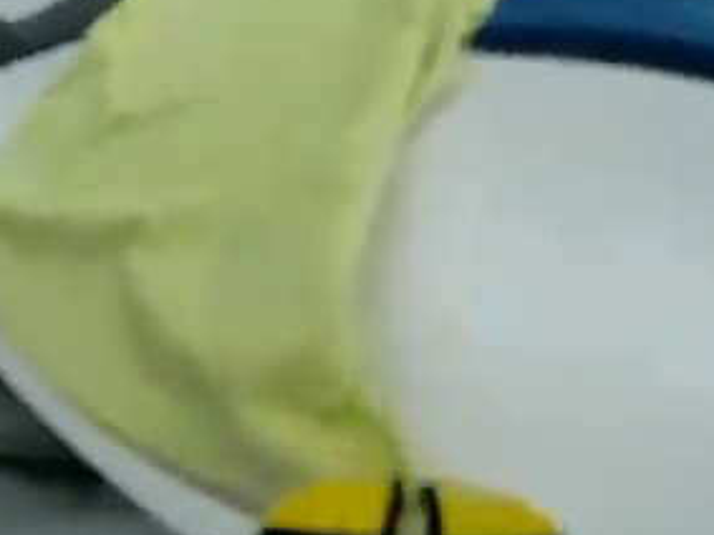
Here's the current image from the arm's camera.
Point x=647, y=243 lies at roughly 16.2cm from the camera.
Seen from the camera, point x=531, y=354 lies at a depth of 15.8cm.
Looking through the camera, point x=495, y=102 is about 21.1cm away.
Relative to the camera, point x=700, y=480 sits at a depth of 12.2cm.
